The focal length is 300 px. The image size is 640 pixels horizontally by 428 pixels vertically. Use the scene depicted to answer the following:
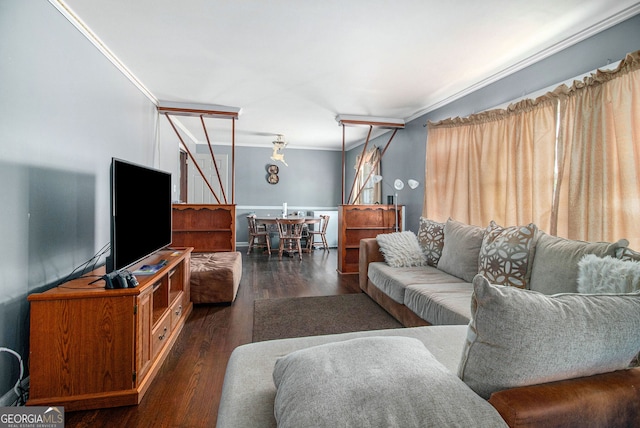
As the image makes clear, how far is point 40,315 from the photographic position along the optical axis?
153cm

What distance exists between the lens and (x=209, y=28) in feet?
7.64

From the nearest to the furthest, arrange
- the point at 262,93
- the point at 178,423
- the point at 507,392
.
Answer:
the point at 507,392, the point at 178,423, the point at 262,93

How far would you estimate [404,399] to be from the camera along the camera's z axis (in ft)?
2.10

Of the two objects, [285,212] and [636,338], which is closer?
[636,338]

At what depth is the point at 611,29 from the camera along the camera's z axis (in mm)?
2111

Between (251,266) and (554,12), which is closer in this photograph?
(554,12)

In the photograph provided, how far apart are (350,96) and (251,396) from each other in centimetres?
358

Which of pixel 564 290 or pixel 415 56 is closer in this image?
pixel 564 290

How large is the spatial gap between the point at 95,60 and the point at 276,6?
1.63 m

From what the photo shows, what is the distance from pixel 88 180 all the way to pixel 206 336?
5.16 feet

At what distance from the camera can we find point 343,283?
4082mm

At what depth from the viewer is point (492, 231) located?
2.48 meters

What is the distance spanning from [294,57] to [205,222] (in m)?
2.54

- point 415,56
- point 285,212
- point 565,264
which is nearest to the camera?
point 565,264

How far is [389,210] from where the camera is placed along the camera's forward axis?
4762 millimetres

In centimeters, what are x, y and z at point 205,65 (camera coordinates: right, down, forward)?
(-113, -147, 297)

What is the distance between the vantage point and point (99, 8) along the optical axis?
2086 millimetres

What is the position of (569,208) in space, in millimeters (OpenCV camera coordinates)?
(1901, -42, 2287)

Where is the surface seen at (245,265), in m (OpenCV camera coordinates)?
(-1.28, 0.88, 5.14)

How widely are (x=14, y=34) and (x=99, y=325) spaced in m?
1.67

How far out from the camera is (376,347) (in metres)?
0.84

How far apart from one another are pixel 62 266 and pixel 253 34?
221 centimetres
